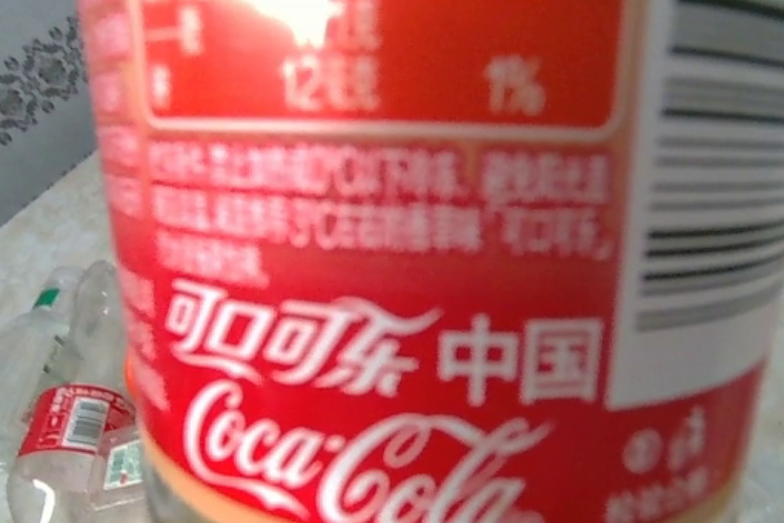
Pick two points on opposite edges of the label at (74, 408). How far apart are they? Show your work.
Physical span ≈ 4.3 cm
Edges: (74, 384), (76, 451)
Span in pixels = √((76 - 74)² + (451 - 384)²) = 67 px
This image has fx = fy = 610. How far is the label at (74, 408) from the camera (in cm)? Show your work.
Depth = focal length · physical span / span in pixels = 610 · 4.3 / 67 = 39.1 cm
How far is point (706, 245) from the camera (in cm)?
5.7
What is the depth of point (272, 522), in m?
0.054
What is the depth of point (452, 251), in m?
0.048
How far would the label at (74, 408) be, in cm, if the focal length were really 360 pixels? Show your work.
Depth = focal length · physical span / span in pixels = 360 · 4.3 / 67 = 23.1 cm
